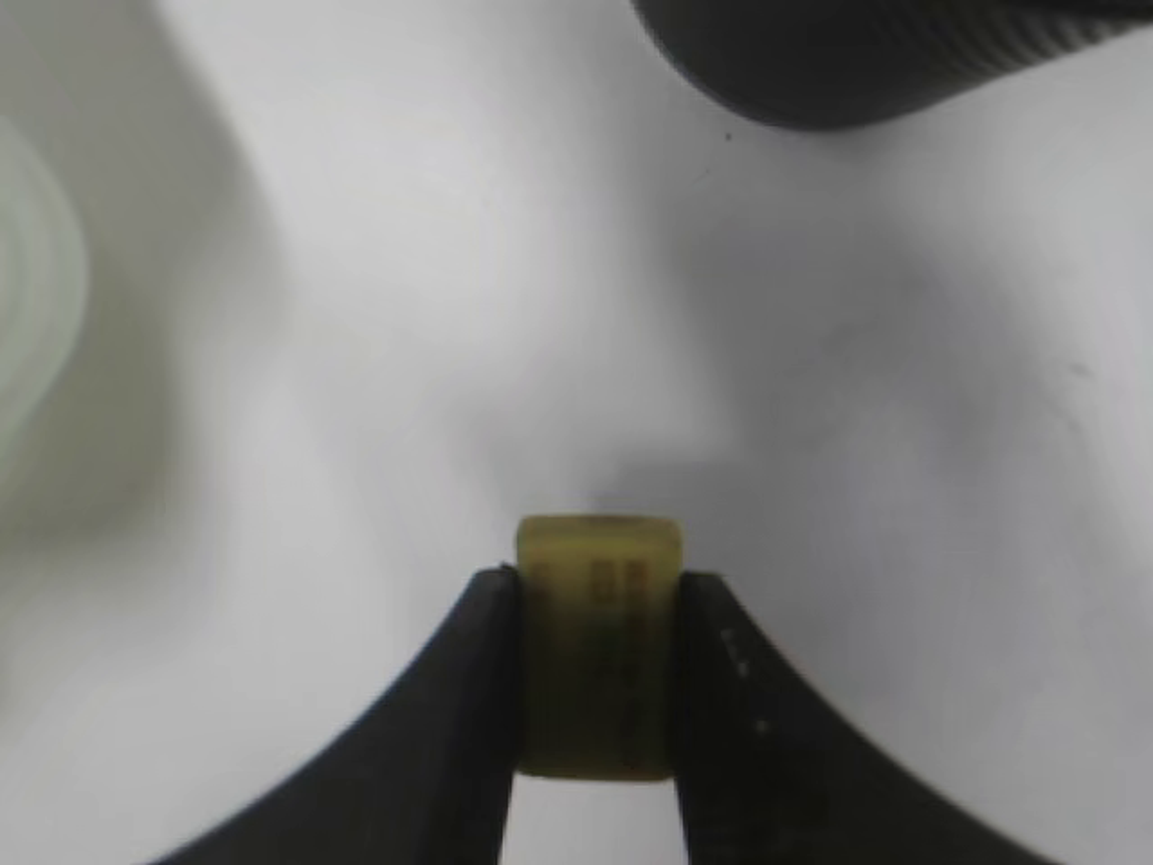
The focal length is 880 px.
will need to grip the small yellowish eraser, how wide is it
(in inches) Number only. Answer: 0.7
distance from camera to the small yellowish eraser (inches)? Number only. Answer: 4.3
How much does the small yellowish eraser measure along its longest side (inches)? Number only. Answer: 1.3
